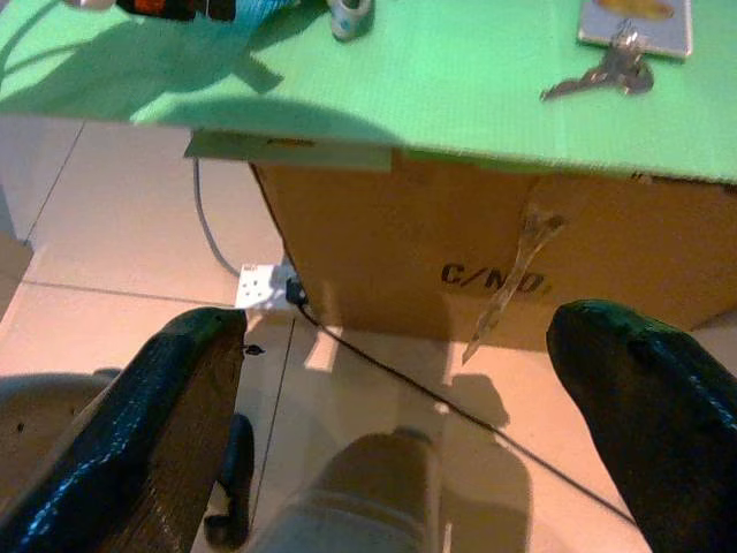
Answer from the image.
**What is the distance between the camera and the spot at (54, 84) (inches)?**
8.8

**Which one's further back, the spot at (568, 307) or the spot at (367, 399)?**
spot at (367, 399)

**How much distance lies between the spot at (367, 399) and the spot at (568, 307), point to point (inches)?**
24.4

**I wonder if the spot at (29, 247) is further away from the camera than the spot at (500, 469). Return a boolean.**
true

**What's the range from the camera to the spot at (466, 61) (inches)?**
8.8

**I'm wondering how far the spot at (500, 469) is from the spot at (54, 84). Answer in inches.**
25.1

